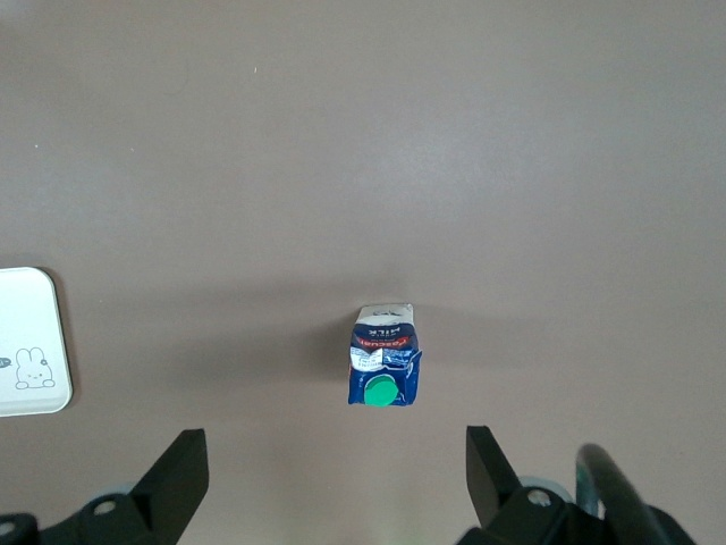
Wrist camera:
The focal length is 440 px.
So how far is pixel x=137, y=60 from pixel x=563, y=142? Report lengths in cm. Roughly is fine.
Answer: 59 centimetres
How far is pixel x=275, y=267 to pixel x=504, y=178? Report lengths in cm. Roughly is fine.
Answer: 34 centimetres
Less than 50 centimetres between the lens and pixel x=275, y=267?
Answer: No
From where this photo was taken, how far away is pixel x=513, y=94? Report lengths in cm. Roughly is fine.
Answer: 59 centimetres
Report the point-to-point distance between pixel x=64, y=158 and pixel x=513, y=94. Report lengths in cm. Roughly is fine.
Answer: 63 centimetres
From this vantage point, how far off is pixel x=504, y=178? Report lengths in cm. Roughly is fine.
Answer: 61 centimetres
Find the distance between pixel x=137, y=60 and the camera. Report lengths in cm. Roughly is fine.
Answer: 59 centimetres
